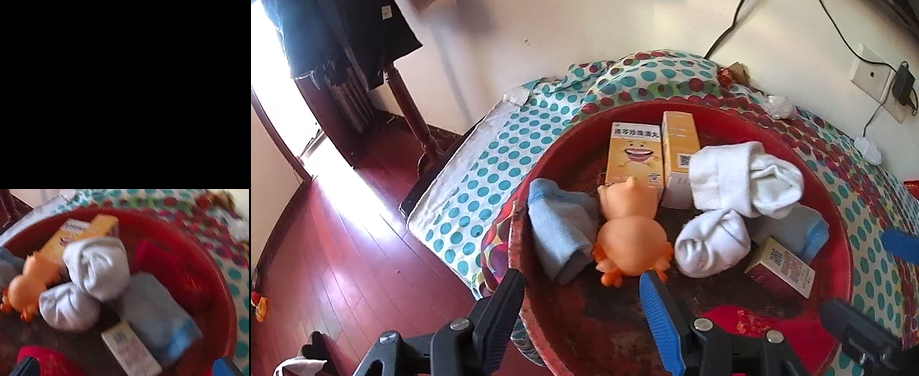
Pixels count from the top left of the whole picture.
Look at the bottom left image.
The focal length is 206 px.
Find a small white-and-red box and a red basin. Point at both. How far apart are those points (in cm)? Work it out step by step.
Small white-and-red box: pixel (130, 352), depth: about 18.8 cm
Red basin: pixel (227, 312), depth: about 20.4 cm
Gap across the image: about 11.2 cm
Depth gap = 20.4 - 18.8 = 1.6 cm
Distance = sqrt(gap across the image^2 + depth gap^2) = sqrt(11.2^2 + 1.6^2) = 11.3 cm
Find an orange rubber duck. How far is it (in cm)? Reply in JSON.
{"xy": [30, 285], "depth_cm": 21.5}
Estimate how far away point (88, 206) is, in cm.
37.0
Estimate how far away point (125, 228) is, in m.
0.316
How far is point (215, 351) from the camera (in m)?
0.201
